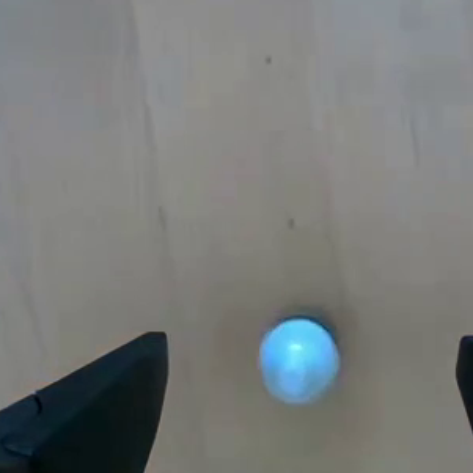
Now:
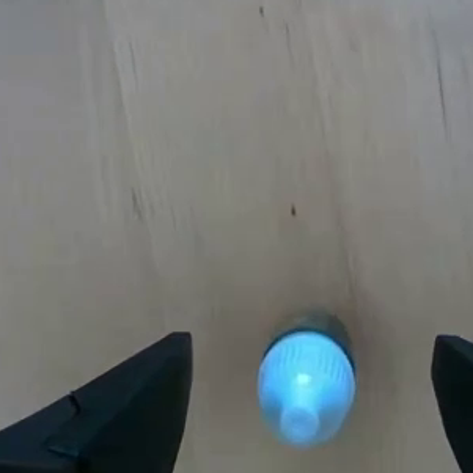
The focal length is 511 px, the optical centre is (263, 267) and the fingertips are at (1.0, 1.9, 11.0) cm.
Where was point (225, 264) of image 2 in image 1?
[232, 267]
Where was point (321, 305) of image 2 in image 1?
[312, 300]
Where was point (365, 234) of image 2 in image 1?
[350, 243]
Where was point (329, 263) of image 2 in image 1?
[320, 266]
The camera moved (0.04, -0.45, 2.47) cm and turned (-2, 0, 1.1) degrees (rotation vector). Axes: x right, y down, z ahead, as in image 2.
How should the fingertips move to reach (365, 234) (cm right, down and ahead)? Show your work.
Match in image 1: (350, 243)
Lens distortion: small, but the shift is too small to rely on once the turn is undone
Estimated depth ≈ 11.9 cm
Right of the camera = (x - centre x) × depth / focal length = (365 - 263) × 11.9 / 511 = 2.4 cm
Down from the camera = (y - centre y) × depth / focal length = (234 - 267) × 11.9 / 511 = -0.8 cm
From the fingertips = (right, down, depth) - fingertips = (2.4, -0.8, 11.9) - (1.0, 1.9, 11.0) = (1.4, -2.7, 0.9) cm
If I closed now, would that point be between the fingertips? no
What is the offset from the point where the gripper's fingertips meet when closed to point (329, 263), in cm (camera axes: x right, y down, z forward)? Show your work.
Match in image 1: (320, 266)
Lens distortion: small
Corrected for the turn = (320, 266) rotated by (2, 0, -1.1) degrees = (320, 247)
Parallax in y = 247 - 263 = -16 px
Pixels from centre = 247 - 267 = -20 px
Depth = (focal length × move down - pixels from centre × move ahead) / parallax = (511 × (-0.45) - (-20) × 2.47) / (-16) = (-229.95 - (-49.4)) / (-16) = -180.55 / (-16) = 11.3 cm
Right of the camera = (x - centre x) × depth / focal length = (329 - 263) × 11.3 / 511 = 1.5 cm
Down from the camera = (y - centre y) × depth / focal length = (263 - 267) × 11.3 / 511 = -0.1 cm
From the fingertips = (right, down, depth) - fingertips = (1.5, -0.1, 11.3) - (1.0, 1.9, 11.0) = (0.5, -2.0, 0.3) cm
If I closed now, would that point be between the fingertips? maybe
